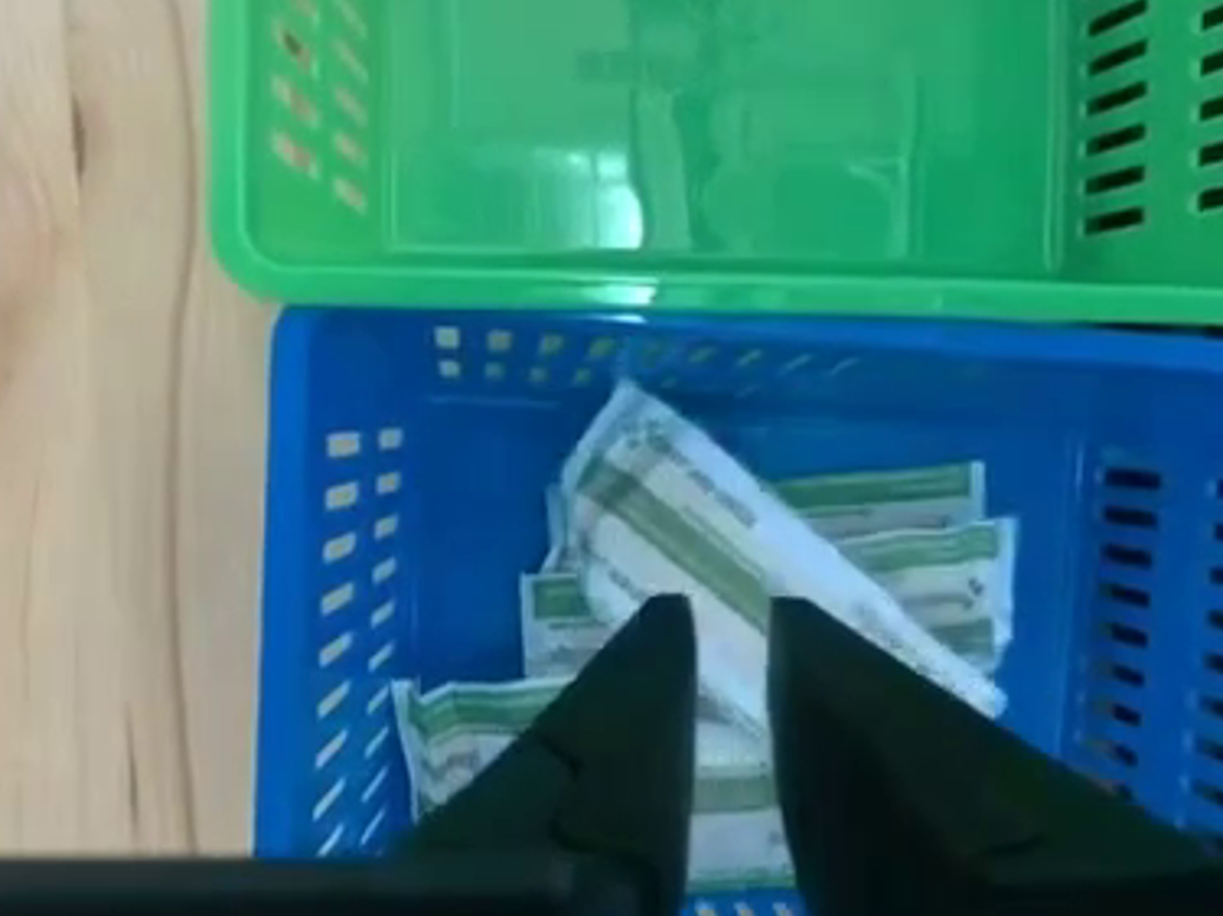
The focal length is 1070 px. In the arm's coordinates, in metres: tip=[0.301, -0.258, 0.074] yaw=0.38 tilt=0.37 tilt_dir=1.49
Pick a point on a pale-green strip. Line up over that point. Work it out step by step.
Pale-green strip: at (712, 532)
Spot straight below the gripper: (628, 558)
Gap right in the image ~ 0.014 m
Gap up in the image ~ 0.004 m
Image right, in the arm's axes = (cos(yaw), sin(yaw)) = (cos(0.38), sin(0.38)) = (0.929, 0.371)
Image up, in the arm's axes = (-sin(yaw), cos(yaw)) = (-0.371, 0.929)
Move = gap right * image right + gap up * image up = 0.014 * (0.929, 0.371) + 0.004 * (-0.371, 0.929) = (0.012, 0.009) m
Goal = tip + move = (0.301, -0.258) + (0.012, 0.009) = (0.313, -0.249) m
Length of the move = sqrt(0.012**2 + 0.009**2) = 0.015 m
Lined up to begin with (within 0.02 m)? 0.015 < 0.02, so yes
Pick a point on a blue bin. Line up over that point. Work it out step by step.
Blue bin: at (1218, 523)
Spot straight below the gripper: (628, 558)
Gap right in the image ~ 0.092 m
Gap up in the image ~ 0.007 m
Image right, in the arm's axes = (cos(yaw), sin(yaw)) = (cos(0.38), sin(0.38)) = (0.929, 0.371)
Image up, in the arm's axes = (-sin(yaw), cos(yaw)) = (-0.371, 0.929)
Move = gap right * image right + gap up * image up = 0.092 * (0.929, 0.371) + 0.007 * (-0.371, 0.929) = (0.083, 0.041) m
Goal = tip + move = (0.301, -0.258) + (0.083, 0.041) = (0.384, -0.217) m
Length of the move = sqrt(0.083**2 + 0.041**2) = 0.093 m
Lined up to begin with (within 0.02 m)? 0.093 >= 0.02, so no
